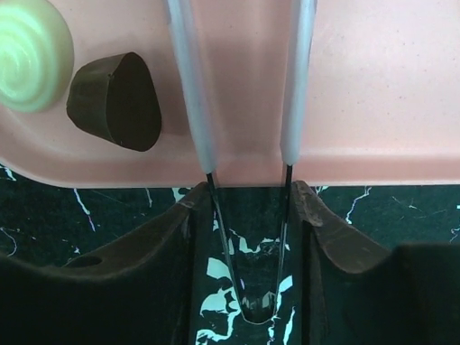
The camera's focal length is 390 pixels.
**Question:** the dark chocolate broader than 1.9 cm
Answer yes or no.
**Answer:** yes

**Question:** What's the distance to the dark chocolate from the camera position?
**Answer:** 11.6 cm

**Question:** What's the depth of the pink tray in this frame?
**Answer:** 15.1 cm

